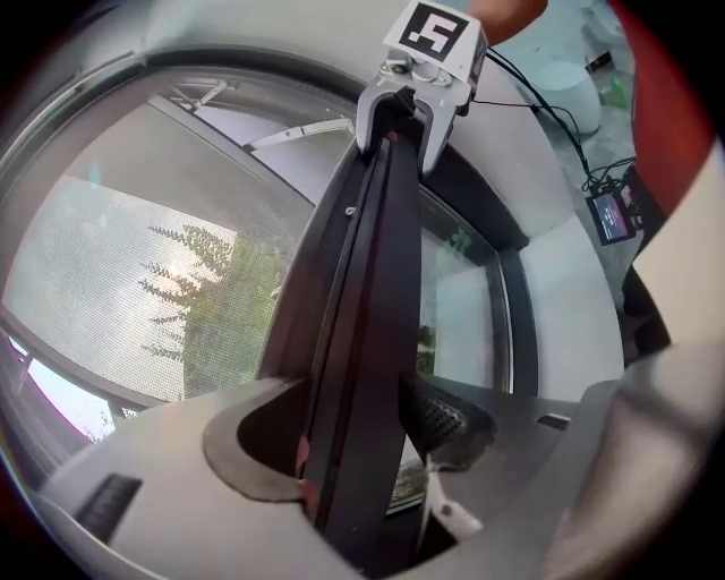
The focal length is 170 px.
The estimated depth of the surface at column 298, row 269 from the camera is one hundred twelve millimetres.
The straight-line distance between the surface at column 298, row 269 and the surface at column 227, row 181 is five hundred five millimetres.
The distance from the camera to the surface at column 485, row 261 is six hundred forty-seven millimetres.
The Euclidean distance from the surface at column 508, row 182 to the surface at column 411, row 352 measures five hundred seventy-six millimetres.
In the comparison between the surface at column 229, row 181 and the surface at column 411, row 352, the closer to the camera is the surface at column 411, row 352.
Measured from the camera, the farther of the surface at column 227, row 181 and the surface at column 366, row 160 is the surface at column 227, row 181.
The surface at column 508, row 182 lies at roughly three hundred sixty millimetres from the camera.
